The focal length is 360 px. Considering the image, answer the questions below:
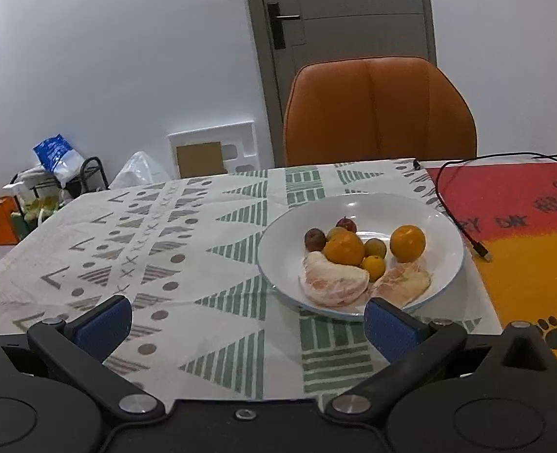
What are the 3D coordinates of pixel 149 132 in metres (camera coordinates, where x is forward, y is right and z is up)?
(1.817, -0.684, 0.501)

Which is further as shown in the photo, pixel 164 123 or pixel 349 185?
pixel 164 123

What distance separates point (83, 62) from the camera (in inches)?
63.78

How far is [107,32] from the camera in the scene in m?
1.546

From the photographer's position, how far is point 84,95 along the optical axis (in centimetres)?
171.3

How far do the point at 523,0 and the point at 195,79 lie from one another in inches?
58.82

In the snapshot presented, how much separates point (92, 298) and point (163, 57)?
1.598 meters

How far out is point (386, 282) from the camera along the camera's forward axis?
0.304 m

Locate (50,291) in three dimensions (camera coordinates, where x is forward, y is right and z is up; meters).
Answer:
(0.390, -0.285, -0.085)

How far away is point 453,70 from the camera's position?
1392 millimetres

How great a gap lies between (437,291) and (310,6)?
1.623m

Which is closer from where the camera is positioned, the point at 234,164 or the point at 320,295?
the point at 320,295

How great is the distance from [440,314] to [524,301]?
0.095 meters

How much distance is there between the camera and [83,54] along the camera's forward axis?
1.598m

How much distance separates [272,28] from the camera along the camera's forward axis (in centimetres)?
154.2

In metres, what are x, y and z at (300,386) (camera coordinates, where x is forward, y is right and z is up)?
(0.254, 0.019, -0.120)

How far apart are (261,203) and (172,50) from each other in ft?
4.776

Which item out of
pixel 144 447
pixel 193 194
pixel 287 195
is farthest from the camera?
pixel 193 194

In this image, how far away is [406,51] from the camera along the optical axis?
5.102 ft

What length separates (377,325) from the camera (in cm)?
11.8

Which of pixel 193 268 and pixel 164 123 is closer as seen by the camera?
pixel 193 268

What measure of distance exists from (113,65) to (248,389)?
1883 mm

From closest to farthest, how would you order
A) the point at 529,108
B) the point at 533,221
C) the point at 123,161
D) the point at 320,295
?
the point at 320,295 → the point at 533,221 → the point at 529,108 → the point at 123,161
